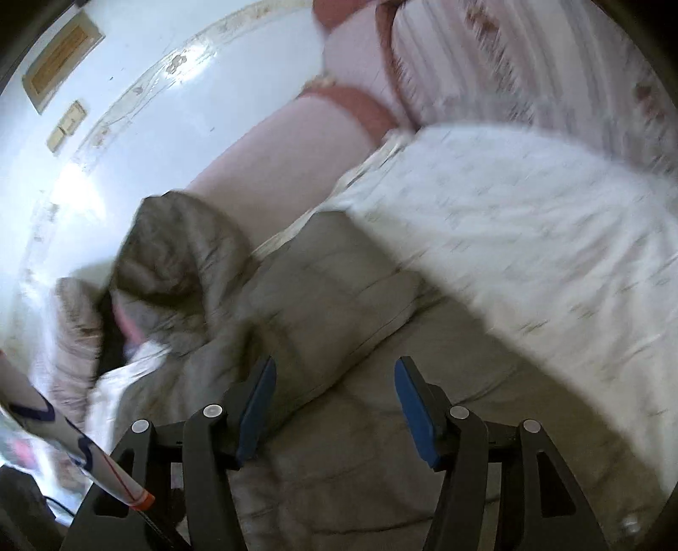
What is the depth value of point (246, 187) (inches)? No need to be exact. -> About 18 in.
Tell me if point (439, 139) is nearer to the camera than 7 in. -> No.
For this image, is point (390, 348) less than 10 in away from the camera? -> Yes.
